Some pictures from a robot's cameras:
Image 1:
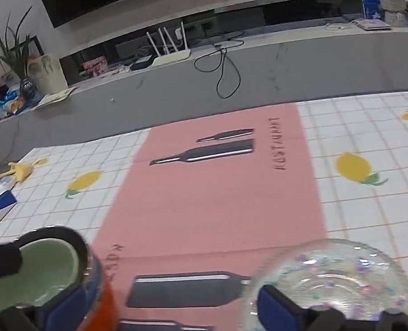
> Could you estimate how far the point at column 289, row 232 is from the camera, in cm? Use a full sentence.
The estimated depth of the point at column 289, row 232 from the camera is 36 centimeters.
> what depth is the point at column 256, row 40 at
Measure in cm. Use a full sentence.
Looking through the camera, the point at column 256, row 40 is about 158 centimeters away.
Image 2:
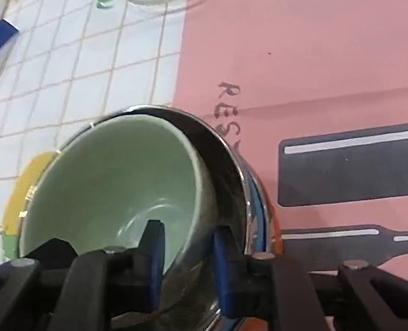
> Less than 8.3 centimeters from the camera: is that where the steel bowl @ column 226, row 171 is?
No
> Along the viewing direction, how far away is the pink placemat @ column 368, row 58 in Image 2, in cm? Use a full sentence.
The z-distance from the camera to the pink placemat @ column 368, row 58 in Image 2 is 26 centimeters.
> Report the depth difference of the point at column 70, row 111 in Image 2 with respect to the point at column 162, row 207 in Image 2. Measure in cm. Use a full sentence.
How much farther the point at column 70, row 111 in Image 2 is than the point at column 162, row 207 in Image 2 from the camera: 18 centimeters.
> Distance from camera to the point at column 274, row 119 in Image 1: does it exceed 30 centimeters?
Yes
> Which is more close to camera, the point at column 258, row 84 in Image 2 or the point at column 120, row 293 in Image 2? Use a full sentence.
Out of the point at column 258, row 84 in Image 2 and the point at column 120, row 293 in Image 2, closest to the camera is the point at column 120, row 293 in Image 2.
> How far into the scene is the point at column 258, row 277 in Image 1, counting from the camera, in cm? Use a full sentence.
Measured from the camera, the point at column 258, row 277 in Image 1 is 29 centimeters away.
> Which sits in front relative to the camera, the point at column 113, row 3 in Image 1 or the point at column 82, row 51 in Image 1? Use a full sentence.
The point at column 113, row 3 in Image 1 and the point at column 82, row 51 in Image 1 differ in depth, and the closer of them is the point at column 113, row 3 in Image 1.
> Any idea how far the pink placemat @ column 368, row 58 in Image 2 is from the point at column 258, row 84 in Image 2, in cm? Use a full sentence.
Measured point to point, the pink placemat @ column 368, row 58 in Image 2 and the point at column 258, row 84 in Image 2 are 8 centimeters apart.
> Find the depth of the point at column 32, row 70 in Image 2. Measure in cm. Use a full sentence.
The camera's distance to the point at column 32, row 70 in Image 2 comes out to 44 centimeters.
